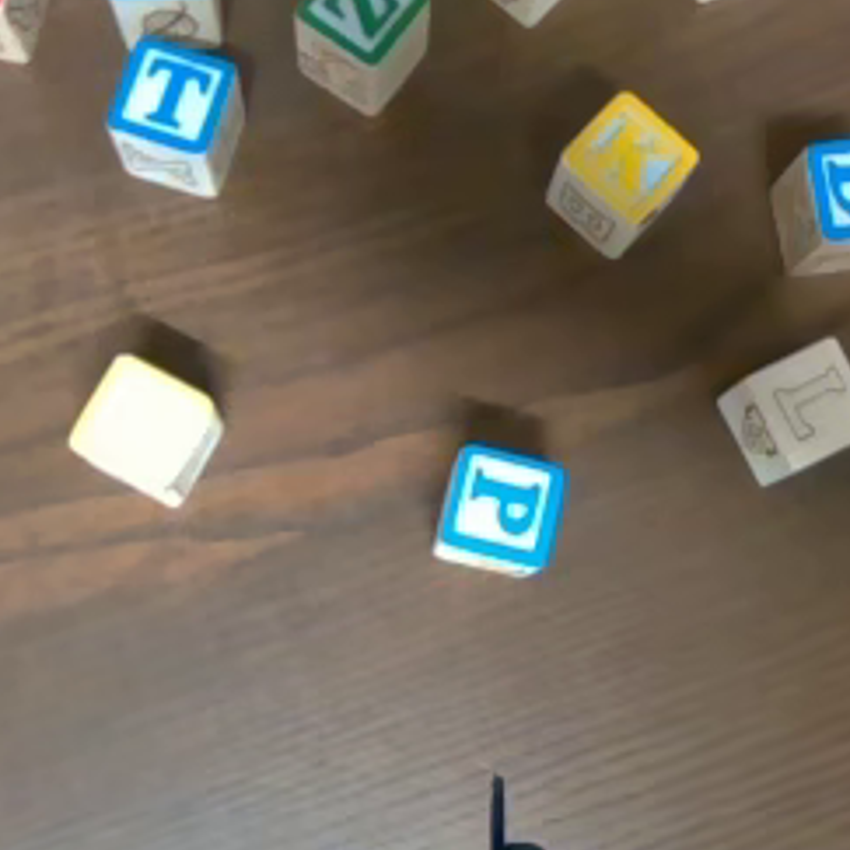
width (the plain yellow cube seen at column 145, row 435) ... 3.4 cm.
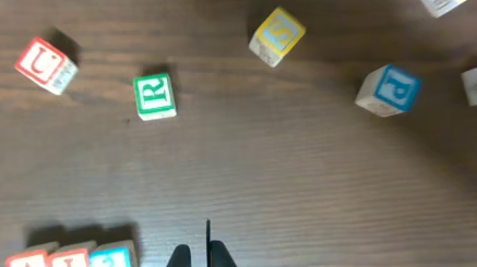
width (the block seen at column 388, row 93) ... 4.1 cm.
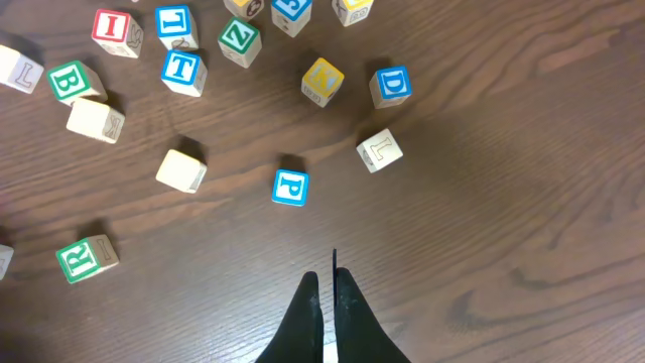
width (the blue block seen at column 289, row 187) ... 3.1 cm.
